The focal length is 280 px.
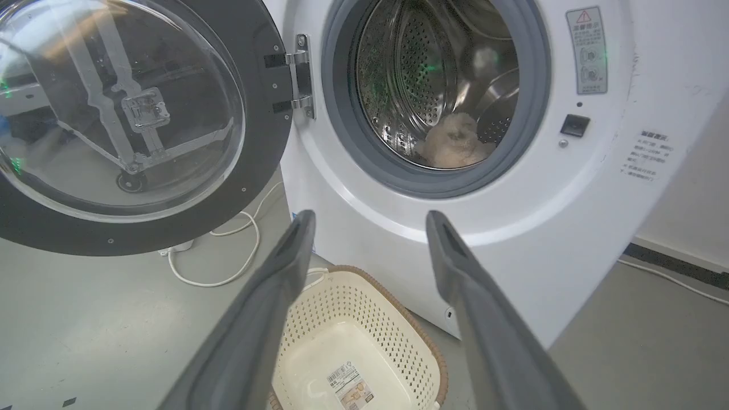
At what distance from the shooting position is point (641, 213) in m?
0.278

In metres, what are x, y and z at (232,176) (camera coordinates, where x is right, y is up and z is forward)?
(-0.222, 0.046, 0.472)

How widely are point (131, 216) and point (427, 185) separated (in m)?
0.421

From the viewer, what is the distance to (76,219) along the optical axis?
367 mm

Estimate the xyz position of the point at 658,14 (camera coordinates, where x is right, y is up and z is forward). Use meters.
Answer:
(0.242, 0.155, 0.209)

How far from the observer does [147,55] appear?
29.7 cm

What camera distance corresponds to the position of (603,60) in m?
0.255

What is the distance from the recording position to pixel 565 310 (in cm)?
38.6

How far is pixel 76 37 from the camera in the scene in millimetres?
263

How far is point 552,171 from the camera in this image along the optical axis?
0.330m

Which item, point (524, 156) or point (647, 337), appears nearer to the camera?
point (524, 156)

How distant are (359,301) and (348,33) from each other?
495mm

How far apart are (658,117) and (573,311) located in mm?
269

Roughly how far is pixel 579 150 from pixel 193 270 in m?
0.872

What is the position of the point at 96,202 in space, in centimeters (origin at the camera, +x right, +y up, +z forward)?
(-33.1, 0.1, 33.2)

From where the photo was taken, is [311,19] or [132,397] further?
[132,397]

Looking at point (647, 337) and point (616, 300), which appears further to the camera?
point (616, 300)

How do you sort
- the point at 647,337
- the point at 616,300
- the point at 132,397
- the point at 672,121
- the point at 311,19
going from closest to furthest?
the point at 672,121
the point at 311,19
the point at 132,397
the point at 647,337
the point at 616,300

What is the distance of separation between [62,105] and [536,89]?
51.2 cm

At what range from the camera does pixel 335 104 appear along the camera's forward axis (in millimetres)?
485

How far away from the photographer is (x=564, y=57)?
274mm

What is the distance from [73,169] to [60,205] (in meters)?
0.047

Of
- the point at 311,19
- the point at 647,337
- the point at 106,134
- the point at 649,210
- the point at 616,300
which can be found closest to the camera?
the point at 649,210
